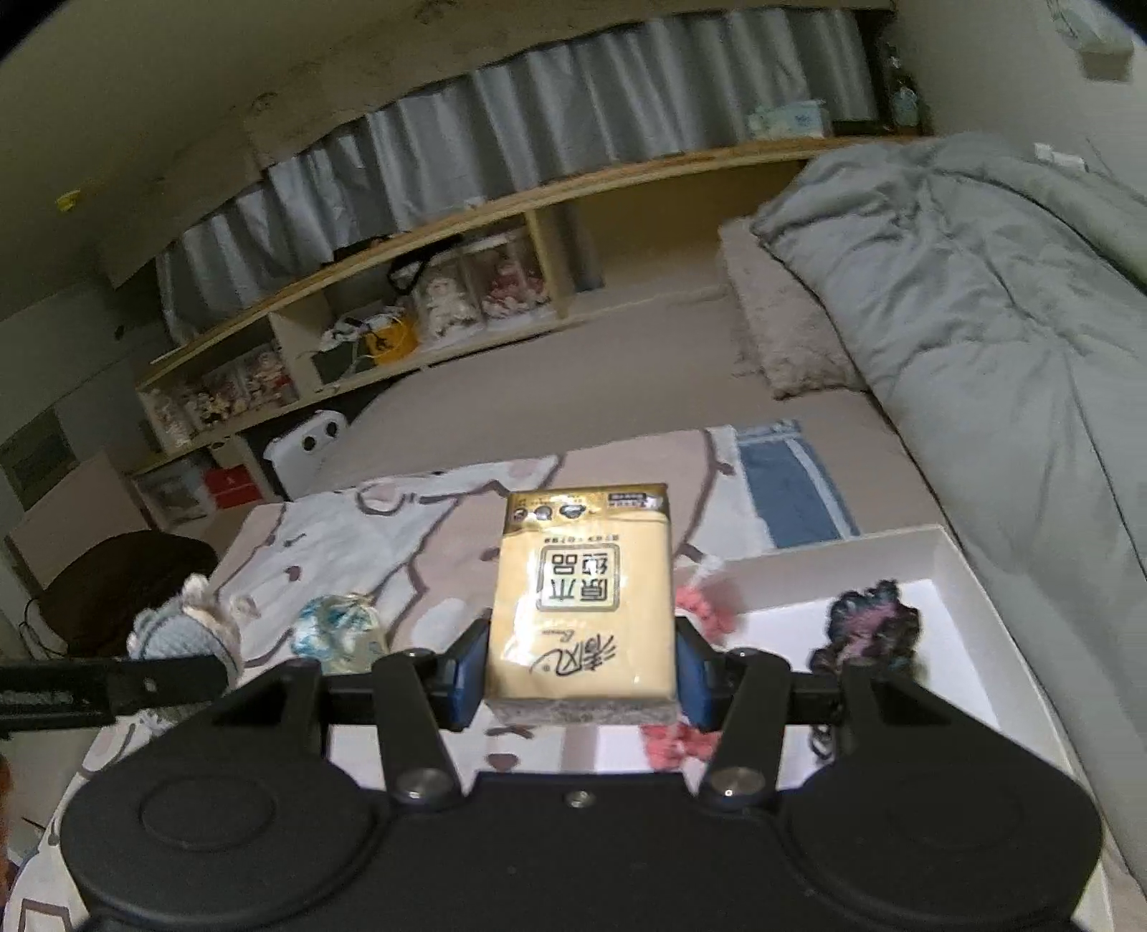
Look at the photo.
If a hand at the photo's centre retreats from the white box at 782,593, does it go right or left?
left

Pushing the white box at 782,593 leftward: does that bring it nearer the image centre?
yes

